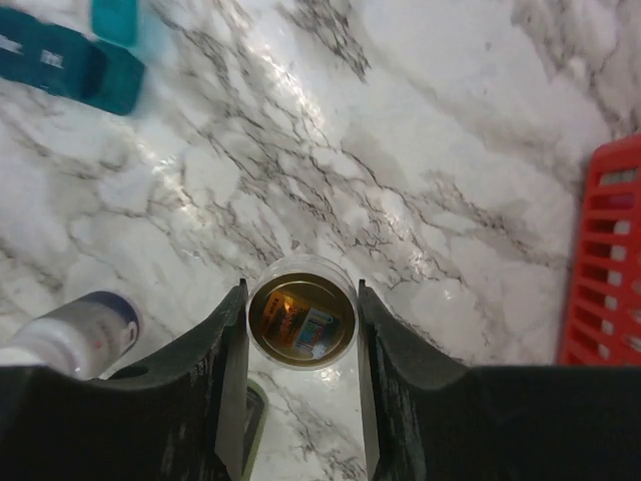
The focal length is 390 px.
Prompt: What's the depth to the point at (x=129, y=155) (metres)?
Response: Approximately 0.267 metres.

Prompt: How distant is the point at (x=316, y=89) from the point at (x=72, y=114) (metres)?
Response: It comes to 0.167 metres.

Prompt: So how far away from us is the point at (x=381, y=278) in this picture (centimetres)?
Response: The depth is 27.7 centimetres.

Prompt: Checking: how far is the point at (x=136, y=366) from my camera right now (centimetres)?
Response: That's 7.8 centimetres.

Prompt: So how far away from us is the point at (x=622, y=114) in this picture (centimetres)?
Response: 25.4 centimetres or so.

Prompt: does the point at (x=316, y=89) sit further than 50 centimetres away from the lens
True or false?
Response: False.

